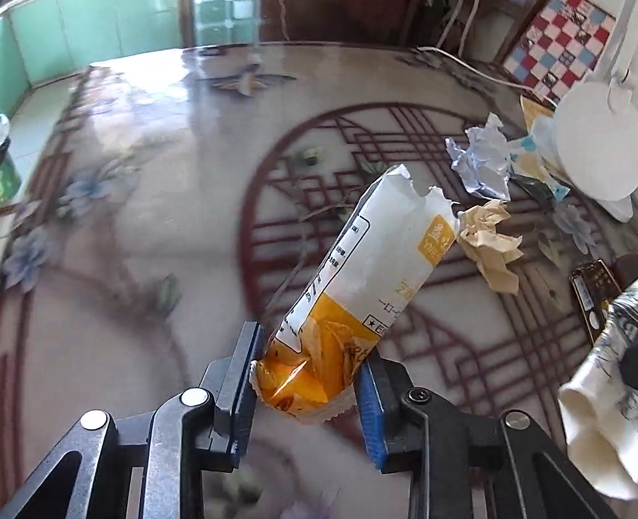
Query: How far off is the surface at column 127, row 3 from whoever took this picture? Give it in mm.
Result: That's 1485 mm.
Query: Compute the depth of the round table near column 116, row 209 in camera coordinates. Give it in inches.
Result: It's roughly 10.0 in from the lens.
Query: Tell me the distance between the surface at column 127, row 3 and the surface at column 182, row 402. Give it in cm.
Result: They're about 251.9 cm apart.
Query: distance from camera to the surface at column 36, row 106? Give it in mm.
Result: Approximately 1511 mm.
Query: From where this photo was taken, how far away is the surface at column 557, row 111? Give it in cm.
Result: I'd say 32.9 cm.
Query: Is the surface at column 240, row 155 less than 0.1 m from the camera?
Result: No
